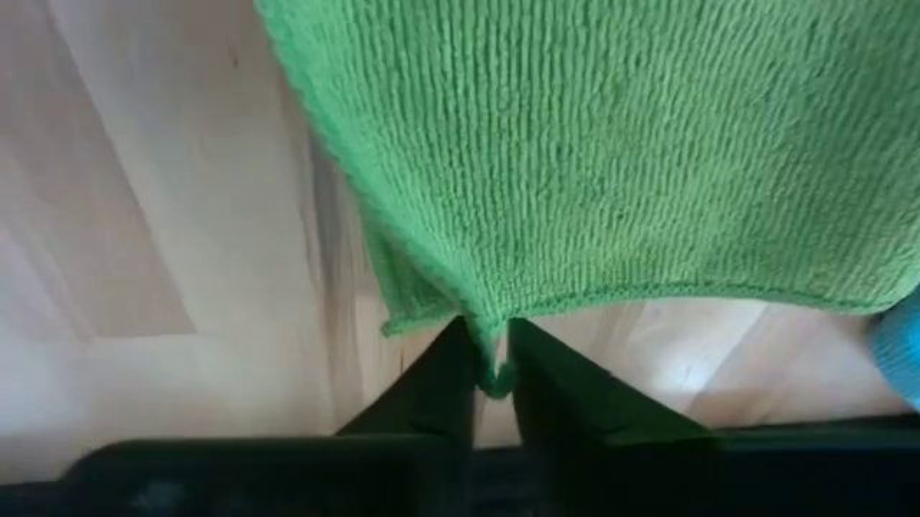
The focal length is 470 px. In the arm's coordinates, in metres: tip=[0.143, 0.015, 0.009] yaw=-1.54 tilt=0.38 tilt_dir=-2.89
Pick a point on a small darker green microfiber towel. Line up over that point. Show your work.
Small darker green microfiber towel: at (605, 151)
Spot straight below the gripper: (490, 272)
Offset right in the picture ≈ 0.020 m
Offset up in the picture ≈ 0.039 m
Picture right, in the arm's axes = (cos(yaw), sin(yaw)) = (cos(-1.54), sin(-1.54)) = (0.031, -1.000)
Picture up, in the arm's axes = (-sin(yaw), cos(yaw)) = (1.000, 0.031)
Move = offset right × picture right + offset up × picture up = 0.020 × (0.031, -1.000) + 0.039 × (1.000, 0.031) = (0.040, -0.019) m
Goal = tip + move = (0.143, 0.015) + (0.040, -0.019) = (0.183, -0.004) m
Distance to move = √(0.040² + (-0.019)²) = 0.044 m
Lined up to begin with (within 0.02 m)? 0.044 ≥ 0.02, so no
